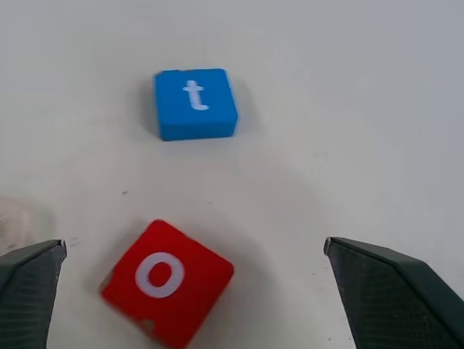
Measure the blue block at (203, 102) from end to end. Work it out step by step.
Physical span ≈ 3.2 cm
Edge pixels: (157, 106), (233, 101)
Apparent span = √((233 − 157)² + (106 − 101)²) = 76 px
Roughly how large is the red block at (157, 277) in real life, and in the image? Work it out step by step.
Physical span ≈ 3.4 cm
Edge pixels: (123, 255), (208, 311)
Apparent span = √((208 − 123)² + (311 − 255)²) = 102 px
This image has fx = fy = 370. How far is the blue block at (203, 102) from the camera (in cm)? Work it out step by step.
Depth = focal length × physical span ÷ apparent span = 370 × 3.2 ÷ 76 = 15.6 cm
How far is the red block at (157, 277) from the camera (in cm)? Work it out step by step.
Depth = focal length × physical span ÷ apparent span = 370 × 3.4 ÷ 102 = 12.3 cm
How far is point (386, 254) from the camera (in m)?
0.081
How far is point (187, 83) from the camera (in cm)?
15.8
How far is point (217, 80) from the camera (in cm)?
16.0
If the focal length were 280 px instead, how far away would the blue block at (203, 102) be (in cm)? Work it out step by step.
Depth = focal length × physical span ÷ apparent span = 280 × 3.2 ÷ 76 = 11.8 cm
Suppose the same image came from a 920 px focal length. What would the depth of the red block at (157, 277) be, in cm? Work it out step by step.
Depth = focal length × physical span ÷ apparent span = 920 × 3.4 ÷ 102 = 30.7 cm
